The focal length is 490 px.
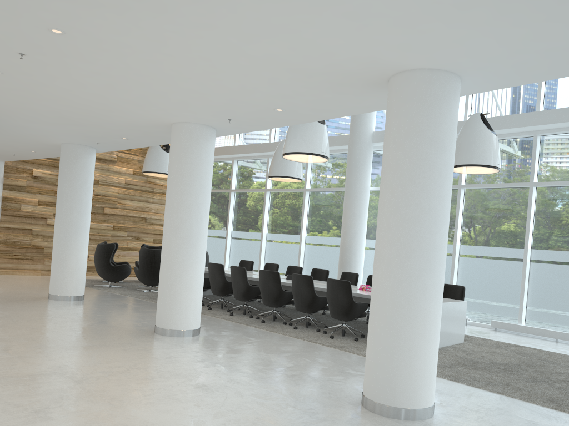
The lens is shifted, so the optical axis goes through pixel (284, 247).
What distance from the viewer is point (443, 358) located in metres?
7.07

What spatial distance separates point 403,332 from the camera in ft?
14.2

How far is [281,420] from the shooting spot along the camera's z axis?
13.4 feet

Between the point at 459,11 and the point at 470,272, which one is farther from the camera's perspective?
the point at 470,272

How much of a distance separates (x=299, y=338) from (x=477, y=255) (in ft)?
18.4

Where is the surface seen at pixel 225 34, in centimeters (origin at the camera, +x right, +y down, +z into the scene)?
(-48, -171, 397)

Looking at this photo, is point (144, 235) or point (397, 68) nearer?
point (397, 68)

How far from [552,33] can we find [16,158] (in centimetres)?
1270

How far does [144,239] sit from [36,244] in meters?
3.40

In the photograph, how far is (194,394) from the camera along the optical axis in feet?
14.9

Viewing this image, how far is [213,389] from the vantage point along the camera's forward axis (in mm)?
4753

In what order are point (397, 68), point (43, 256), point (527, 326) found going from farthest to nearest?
point (43, 256)
point (527, 326)
point (397, 68)

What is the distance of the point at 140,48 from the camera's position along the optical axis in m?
4.41

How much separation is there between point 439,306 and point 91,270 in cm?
1317

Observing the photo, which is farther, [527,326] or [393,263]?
[527,326]

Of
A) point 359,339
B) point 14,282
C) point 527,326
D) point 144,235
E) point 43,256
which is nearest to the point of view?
point 359,339

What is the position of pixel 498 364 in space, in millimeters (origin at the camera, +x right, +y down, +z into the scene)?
(3030, 1663, 6989)

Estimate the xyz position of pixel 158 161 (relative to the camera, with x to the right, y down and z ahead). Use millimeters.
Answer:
(-3374, -2298, 13154)

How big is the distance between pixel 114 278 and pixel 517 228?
9.59m

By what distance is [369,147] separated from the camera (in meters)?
12.7

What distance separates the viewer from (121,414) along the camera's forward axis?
3.91 meters

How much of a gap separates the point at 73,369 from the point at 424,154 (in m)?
4.03

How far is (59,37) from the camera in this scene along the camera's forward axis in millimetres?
4313
